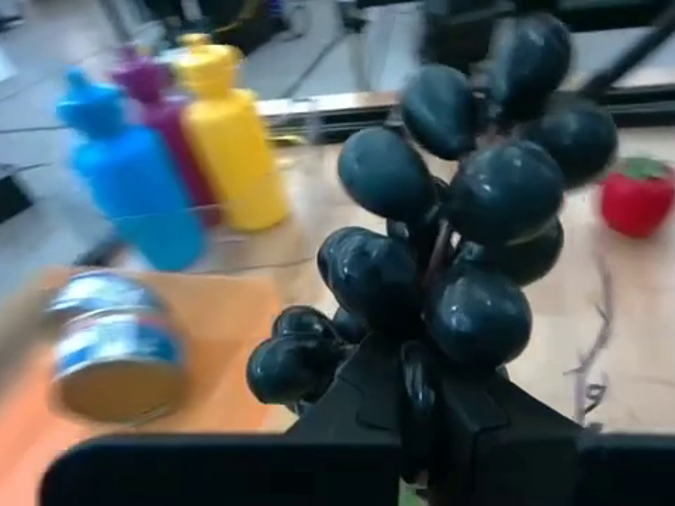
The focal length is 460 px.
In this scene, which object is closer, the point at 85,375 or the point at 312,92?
the point at 85,375

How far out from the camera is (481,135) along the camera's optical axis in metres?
0.106

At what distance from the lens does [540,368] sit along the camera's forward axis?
1.003 feet

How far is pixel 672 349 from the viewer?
0.292m

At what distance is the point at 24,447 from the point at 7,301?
0.127 meters

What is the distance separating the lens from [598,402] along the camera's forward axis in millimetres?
278

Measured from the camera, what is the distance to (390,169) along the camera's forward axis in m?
0.099

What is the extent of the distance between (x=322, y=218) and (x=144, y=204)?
7.03 inches

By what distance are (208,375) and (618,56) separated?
0.536 meters

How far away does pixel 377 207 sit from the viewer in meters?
0.102

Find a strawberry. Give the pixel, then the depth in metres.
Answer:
(639, 197), 0.347 metres

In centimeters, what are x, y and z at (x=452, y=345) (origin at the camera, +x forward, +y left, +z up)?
(8.2, -2.1, -1.7)

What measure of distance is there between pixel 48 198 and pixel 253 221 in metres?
2.773

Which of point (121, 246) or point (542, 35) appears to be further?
point (121, 246)

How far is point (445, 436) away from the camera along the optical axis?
7.3 cm

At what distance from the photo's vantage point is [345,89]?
3.189 meters

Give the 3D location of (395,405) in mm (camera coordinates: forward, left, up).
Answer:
(65, -8, -22)

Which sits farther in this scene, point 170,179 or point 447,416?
point 170,179
